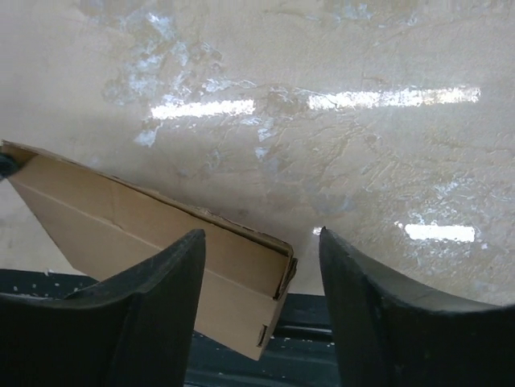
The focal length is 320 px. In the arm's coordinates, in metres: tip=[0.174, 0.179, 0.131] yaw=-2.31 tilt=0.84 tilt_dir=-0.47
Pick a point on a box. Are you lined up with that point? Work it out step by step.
Box: at (108, 223)
Going straight down, the gripper lands at: (304, 209)
Offset right in the image ≈ -0.105 m
Offset up in the image ≈ -0.001 m
Image right, in the arm's axes = (cos(yaw), sin(yaw)) = (cos(-2.31), sin(-2.31)) = (-0.674, -0.739)
Image up, in the arm's axes = (-sin(yaw), cos(yaw)) = (0.739, -0.674)
Move = offset right × image right + offset up × image up = -0.105 × (-0.674, -0.739) + (-0.001) × (0.739, -0.674) = (0.070, 0.078) m
Goal = tip + move = (0.174, 0.179) + (0.070, 0.078) = (0.244, 0.257) m
Distance to move = √(0.070² + 0.078²) = 0.105 m
Lined up (within 0.02 m)? 0.105 ≥ 0.02, so no
